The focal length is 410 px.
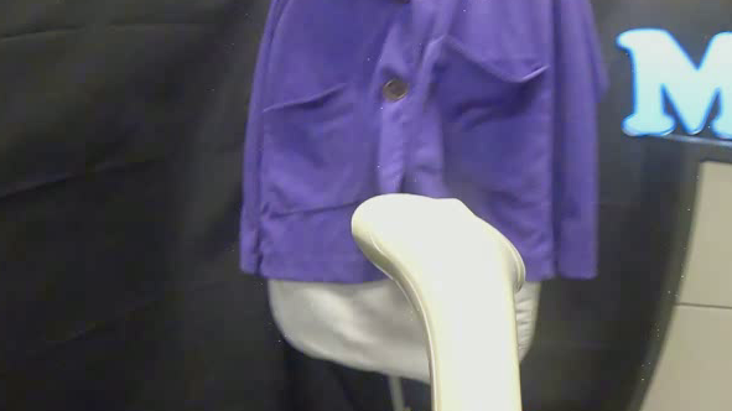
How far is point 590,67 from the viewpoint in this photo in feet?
1.07

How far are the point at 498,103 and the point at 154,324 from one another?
902 mm

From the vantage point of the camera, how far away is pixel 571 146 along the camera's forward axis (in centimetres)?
33.1

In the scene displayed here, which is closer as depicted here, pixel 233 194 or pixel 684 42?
pixel 684 42

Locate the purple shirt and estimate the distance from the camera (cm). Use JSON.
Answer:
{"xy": [425, 83], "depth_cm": 34.4}

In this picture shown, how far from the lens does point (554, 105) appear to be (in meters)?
0.34

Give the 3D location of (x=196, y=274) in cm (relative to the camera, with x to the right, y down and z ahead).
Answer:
(-42.3, 17.4, 92.3)

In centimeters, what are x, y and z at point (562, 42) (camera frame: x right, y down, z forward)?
(17.4, -18.6, 32.8)

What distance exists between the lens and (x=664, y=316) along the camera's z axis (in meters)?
0.27

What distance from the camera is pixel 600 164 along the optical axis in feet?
2.60

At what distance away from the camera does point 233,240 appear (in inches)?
38.96

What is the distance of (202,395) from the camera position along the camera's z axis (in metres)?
0.90

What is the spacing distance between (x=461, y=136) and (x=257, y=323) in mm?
885

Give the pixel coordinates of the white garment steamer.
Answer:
(462,368)

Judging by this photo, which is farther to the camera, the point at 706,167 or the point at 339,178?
the point at 339,178

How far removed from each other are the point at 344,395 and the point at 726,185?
48.69 inches

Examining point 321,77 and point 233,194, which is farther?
point 233,194

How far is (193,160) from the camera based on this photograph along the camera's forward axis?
2.993ft

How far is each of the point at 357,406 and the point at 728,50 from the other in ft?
5.06
